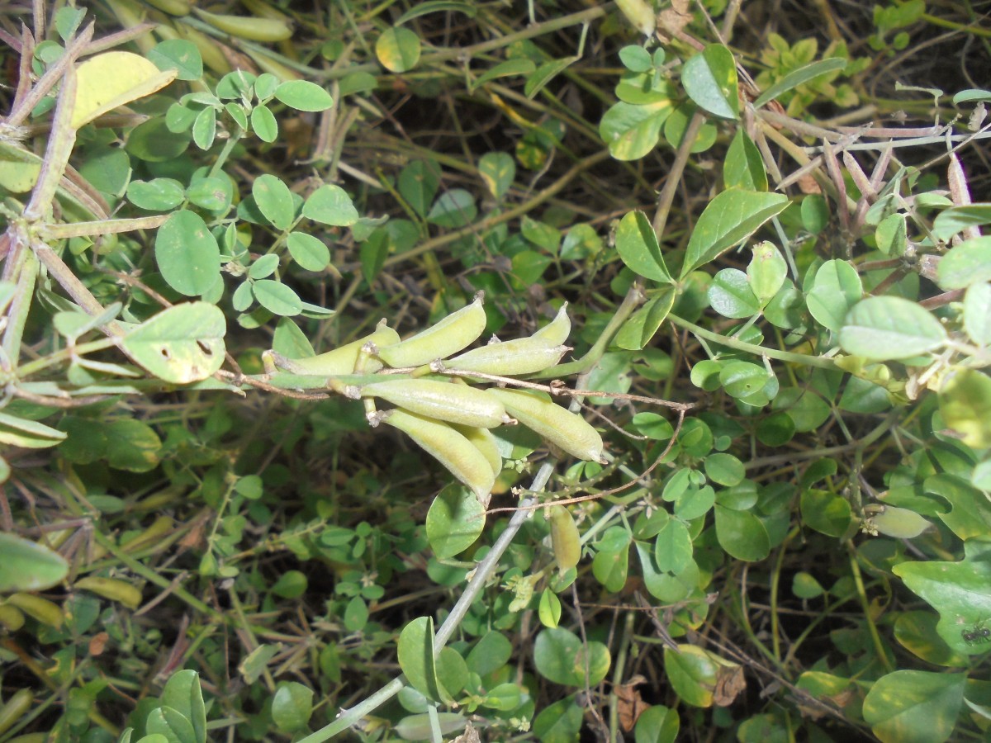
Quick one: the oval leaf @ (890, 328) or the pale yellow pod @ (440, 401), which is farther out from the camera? The pale yellow pod
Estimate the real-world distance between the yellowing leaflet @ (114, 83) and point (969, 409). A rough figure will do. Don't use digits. Twenty-two centimetres
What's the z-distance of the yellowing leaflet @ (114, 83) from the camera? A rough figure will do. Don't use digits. Twenty-five centimetres
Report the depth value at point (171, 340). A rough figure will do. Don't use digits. Twenty-one centimetres
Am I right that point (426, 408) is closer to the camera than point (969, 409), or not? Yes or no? No
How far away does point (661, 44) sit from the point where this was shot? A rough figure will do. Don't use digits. Thirty-five centimetres
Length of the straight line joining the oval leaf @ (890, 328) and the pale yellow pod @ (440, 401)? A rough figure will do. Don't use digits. Eleven centimetres
